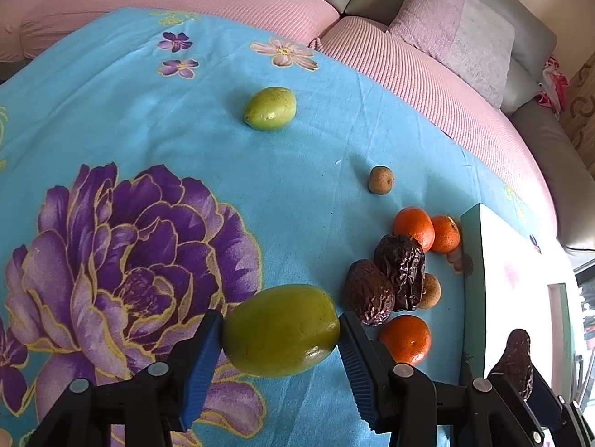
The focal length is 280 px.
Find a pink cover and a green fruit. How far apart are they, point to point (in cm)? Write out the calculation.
Pink cover: at (362, 43), depth ≈ 42.6 cm
Green fruit: at (286, 329), depth ≈ 10.1 cm
Offset in the image plane ≈ 45.6 cm
Depth offset = 42.6 - 10.1 = 32.5 cm
Total distance = √(offset in the image plane² + depth offset²) = √(45.6² + 32.5²) = 56.0 cm
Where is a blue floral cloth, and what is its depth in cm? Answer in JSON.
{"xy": [107, 198], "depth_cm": 15.4}
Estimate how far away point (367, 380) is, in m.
0.077
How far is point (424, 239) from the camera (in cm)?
19.6
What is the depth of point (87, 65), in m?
0.193
